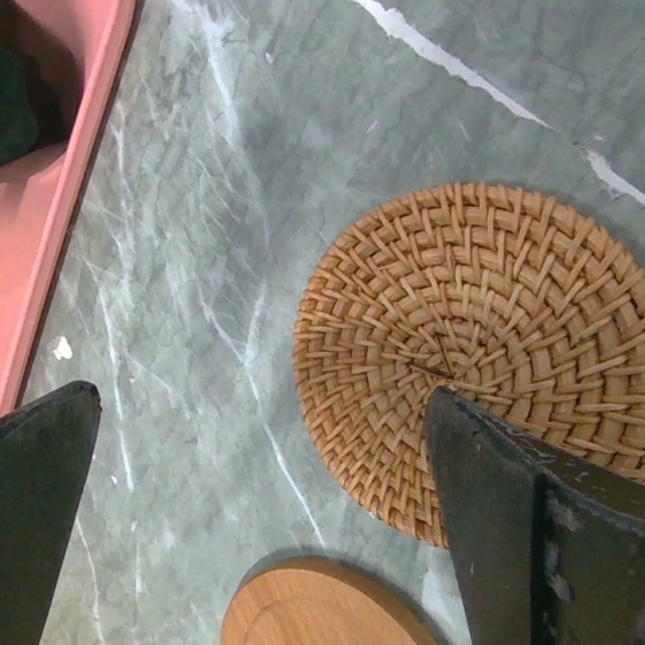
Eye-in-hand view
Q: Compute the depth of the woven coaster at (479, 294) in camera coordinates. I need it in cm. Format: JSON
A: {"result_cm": 14.1}
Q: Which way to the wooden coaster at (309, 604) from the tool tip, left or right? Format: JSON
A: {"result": "right"}
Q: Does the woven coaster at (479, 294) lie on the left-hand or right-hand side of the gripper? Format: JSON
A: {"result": "right"}
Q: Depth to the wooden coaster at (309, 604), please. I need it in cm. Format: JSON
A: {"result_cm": 18.2}
